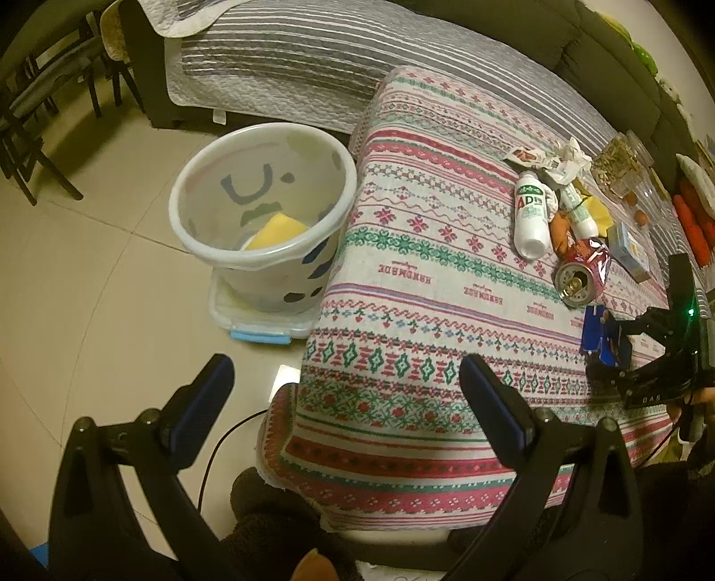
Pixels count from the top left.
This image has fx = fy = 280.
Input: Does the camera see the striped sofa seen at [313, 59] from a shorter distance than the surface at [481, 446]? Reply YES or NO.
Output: NO
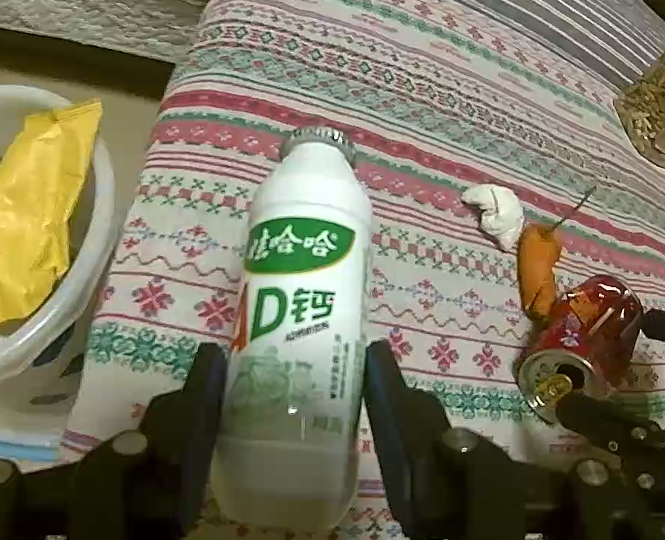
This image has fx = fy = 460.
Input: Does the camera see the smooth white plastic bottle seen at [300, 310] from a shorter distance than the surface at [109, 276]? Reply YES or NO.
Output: YES
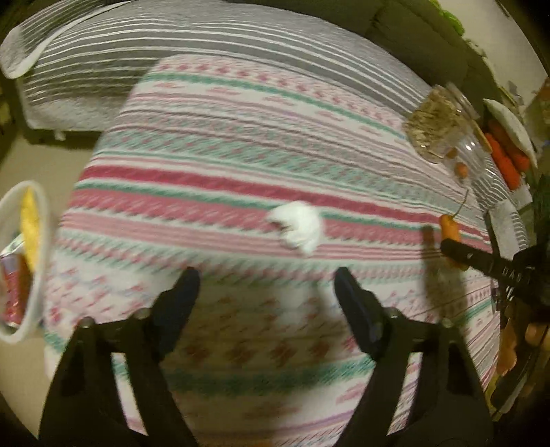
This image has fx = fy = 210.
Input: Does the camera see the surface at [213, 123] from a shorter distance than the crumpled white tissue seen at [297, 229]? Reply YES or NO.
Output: NO
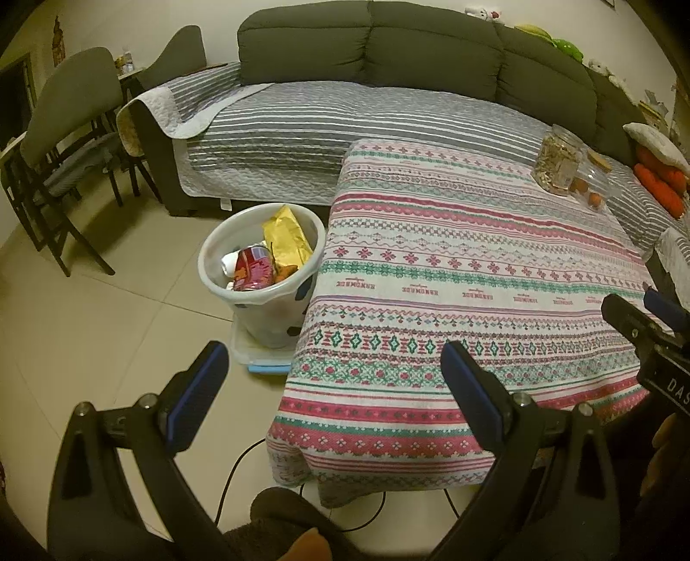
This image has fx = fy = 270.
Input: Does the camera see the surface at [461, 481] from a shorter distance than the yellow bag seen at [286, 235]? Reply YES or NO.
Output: YES
